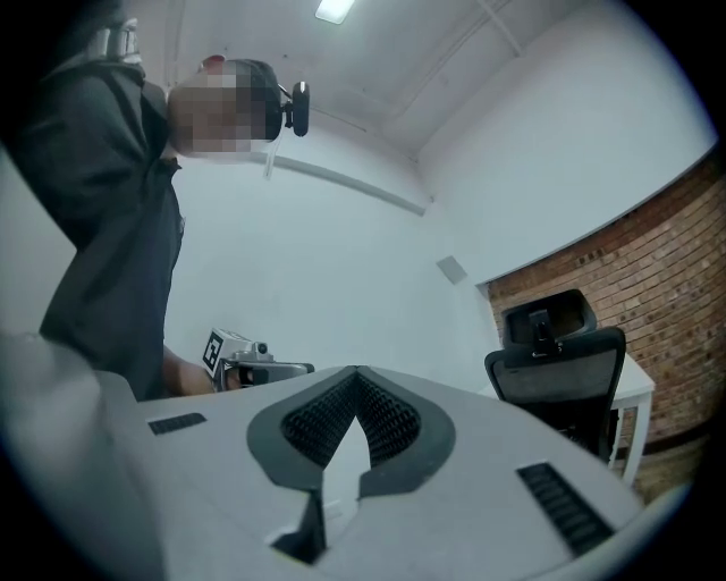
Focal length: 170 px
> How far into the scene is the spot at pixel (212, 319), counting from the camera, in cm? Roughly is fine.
52cm
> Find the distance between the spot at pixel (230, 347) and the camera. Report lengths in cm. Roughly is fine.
21cm
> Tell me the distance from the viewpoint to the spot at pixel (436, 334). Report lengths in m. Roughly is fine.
1.01m
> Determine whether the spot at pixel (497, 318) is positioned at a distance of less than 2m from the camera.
yes
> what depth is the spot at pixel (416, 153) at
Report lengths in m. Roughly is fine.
1.72m
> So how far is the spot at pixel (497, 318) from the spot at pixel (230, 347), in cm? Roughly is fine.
155cm
